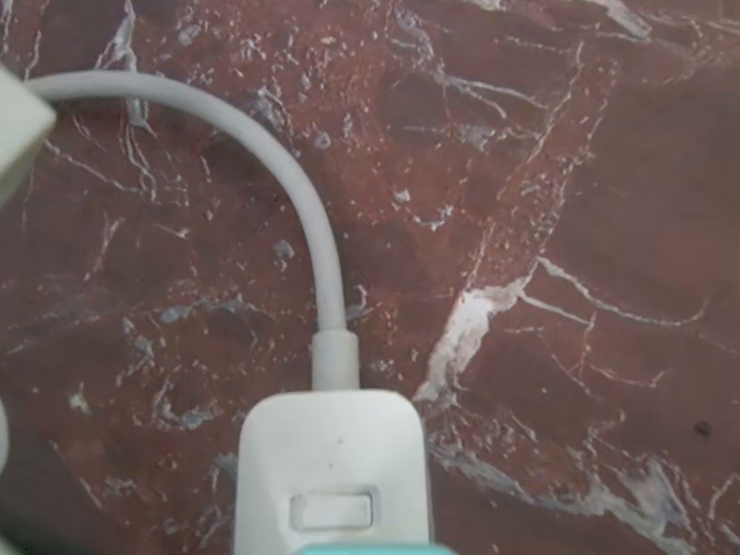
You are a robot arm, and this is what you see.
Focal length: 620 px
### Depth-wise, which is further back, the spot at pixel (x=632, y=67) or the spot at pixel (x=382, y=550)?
The farther one is the spot at pixel (x=632, y=67).

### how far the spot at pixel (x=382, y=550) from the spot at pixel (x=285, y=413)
My estimate is 0.057 m.

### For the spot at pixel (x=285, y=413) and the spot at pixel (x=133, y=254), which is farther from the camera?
That would be the spot at pixel (x=133, y=254).

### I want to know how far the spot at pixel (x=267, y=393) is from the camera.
That's 0.164 m.

